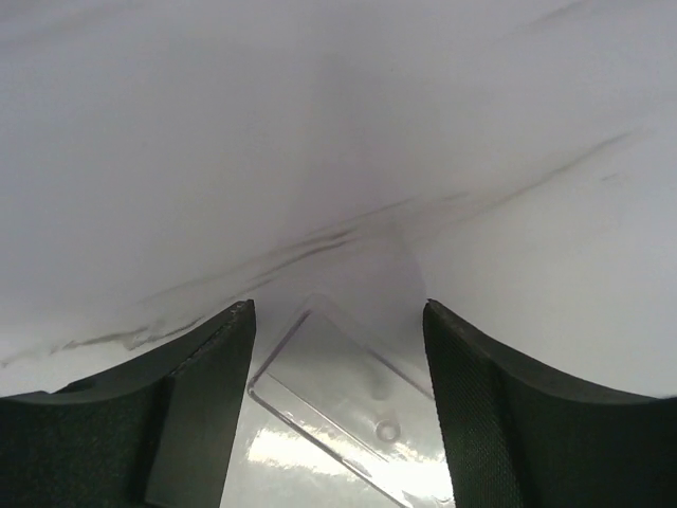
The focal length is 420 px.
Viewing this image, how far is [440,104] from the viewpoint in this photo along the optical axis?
0.479ft

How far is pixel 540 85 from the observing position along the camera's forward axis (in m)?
0.145

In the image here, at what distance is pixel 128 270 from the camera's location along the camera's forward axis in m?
0.155

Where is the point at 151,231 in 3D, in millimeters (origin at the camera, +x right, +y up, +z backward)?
(-69, 9, -153)

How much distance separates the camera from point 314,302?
15.5cm

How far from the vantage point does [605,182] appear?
0.148 m

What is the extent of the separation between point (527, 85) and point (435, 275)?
75 mm

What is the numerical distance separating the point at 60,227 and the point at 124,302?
0.036 metres

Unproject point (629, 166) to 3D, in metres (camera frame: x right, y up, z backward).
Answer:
(0.105, 0.032, -0.147)

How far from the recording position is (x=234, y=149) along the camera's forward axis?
0.149 metres

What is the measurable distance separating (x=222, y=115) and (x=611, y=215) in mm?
146

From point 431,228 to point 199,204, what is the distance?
0.279 feet

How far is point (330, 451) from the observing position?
0.161m

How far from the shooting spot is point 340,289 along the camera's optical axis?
0.505 ft

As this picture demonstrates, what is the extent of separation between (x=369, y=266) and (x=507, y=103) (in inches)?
2.98

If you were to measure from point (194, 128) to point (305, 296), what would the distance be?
0.073 m

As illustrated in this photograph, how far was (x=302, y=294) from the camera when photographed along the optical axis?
15.4 cm

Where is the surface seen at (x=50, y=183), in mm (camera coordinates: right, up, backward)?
(-107, 27, -152)
